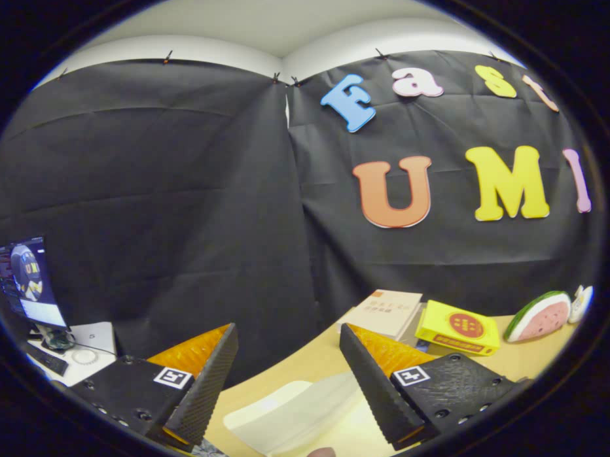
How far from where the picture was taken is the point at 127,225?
0.531 meters

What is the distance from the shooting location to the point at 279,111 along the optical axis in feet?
3.065

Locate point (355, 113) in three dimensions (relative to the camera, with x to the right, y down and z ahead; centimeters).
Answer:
(23.9, -61.3, 81.9)

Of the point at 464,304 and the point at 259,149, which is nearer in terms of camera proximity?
the point at 464,304

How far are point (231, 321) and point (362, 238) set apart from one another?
2.174ft

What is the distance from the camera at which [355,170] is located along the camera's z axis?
853mm

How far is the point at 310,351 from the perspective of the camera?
522 mm

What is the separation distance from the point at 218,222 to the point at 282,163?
433mm

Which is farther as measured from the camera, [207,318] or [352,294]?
[352,294]

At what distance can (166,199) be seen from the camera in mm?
627

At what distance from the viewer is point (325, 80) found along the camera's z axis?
88.0cm

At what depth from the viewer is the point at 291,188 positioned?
3.102 feet

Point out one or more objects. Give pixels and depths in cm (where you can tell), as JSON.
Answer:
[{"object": "watermelon-slice toy", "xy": [540, 315]}, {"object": "yellow carton", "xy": [458, 329]}, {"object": "desk", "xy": [294, 366], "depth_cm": 44.9}, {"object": "tan book", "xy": [387, 312], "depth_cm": 48.1}, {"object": "monitor", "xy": [29, 282]}, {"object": "translucent white box", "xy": [288, 413]}]

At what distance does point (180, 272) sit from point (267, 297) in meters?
0.378

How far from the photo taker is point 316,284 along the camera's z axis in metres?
0.977

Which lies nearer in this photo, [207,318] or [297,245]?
[207,318]

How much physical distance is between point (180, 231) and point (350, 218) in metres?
0.674

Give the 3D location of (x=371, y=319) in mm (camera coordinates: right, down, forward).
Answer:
(167, 255, 457)
